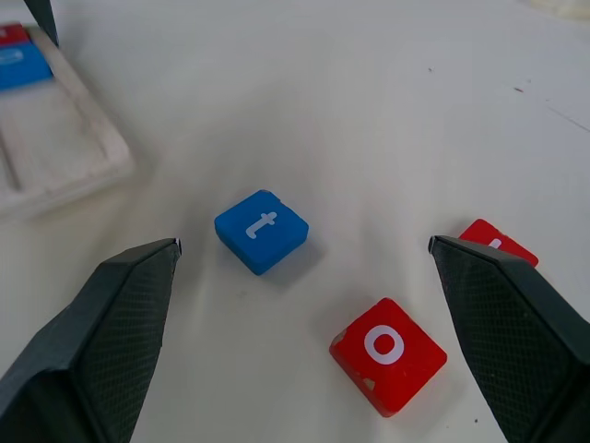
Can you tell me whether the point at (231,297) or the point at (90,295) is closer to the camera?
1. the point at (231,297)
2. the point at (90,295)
2
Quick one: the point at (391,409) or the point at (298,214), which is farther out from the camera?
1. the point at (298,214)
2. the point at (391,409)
1
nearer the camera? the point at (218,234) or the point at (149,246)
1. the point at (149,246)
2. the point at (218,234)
1
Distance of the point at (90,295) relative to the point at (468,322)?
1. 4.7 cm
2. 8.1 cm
2
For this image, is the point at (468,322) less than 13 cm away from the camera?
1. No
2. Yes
2
